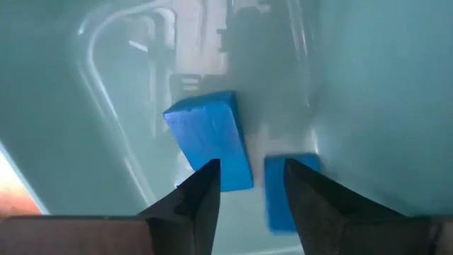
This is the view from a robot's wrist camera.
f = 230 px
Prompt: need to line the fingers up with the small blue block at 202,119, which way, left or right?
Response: Left

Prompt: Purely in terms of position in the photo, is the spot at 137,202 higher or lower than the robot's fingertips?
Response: Lower

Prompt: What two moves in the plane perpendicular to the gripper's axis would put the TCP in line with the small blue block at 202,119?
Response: 0.9 inches left, then 0.9 inches up

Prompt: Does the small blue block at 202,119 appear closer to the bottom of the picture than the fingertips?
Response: No

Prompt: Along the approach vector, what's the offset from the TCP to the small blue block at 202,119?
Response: Around 0.3 inches

